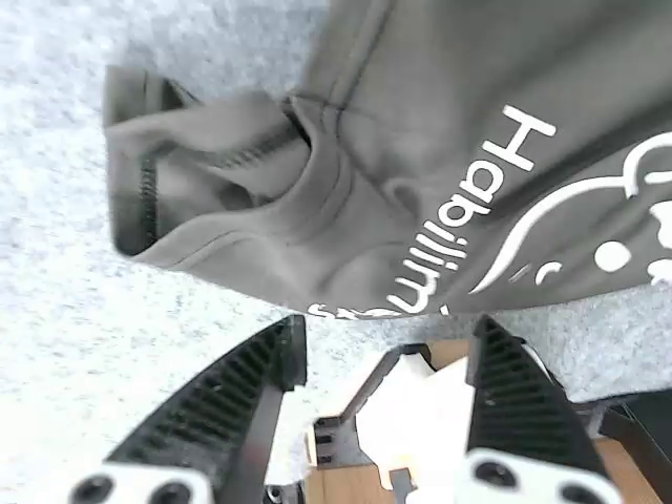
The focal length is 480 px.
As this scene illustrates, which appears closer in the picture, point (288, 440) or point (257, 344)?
point (257, 344)

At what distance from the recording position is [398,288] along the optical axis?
19.6cm

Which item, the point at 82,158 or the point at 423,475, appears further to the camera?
the point at 423,475

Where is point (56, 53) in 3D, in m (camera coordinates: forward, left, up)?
(0.156, 0.087, 0.063)

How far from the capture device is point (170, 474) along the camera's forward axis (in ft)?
0.24

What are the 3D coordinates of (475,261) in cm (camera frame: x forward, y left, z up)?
(19.2, -6.0, -0.6)

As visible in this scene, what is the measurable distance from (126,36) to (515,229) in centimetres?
15.3

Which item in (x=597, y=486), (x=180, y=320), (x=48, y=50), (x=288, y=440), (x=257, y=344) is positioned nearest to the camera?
(x=597, y=486)

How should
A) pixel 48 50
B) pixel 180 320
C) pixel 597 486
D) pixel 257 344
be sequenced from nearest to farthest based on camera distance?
1. pixel 597 486
2. pixel 257 344
3. pixel 48 50
4. pixel 180 320

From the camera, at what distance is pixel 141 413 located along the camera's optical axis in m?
0.25

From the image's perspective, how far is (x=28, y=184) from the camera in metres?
0.18

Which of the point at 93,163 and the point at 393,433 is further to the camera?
the point at 393,433

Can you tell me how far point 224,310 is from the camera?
216 mm

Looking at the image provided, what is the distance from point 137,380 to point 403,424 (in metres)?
0.13

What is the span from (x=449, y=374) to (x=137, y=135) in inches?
6.40

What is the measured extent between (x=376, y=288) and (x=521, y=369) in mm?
93

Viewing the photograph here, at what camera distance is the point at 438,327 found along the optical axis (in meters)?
0.23

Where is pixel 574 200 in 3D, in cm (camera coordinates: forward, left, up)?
(17.6, -9.2, 1.7)

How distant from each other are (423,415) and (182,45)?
0.18m

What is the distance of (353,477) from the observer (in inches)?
10.87

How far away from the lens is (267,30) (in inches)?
6.18

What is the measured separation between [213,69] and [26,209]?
0.303 ft

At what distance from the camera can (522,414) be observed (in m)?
0.09
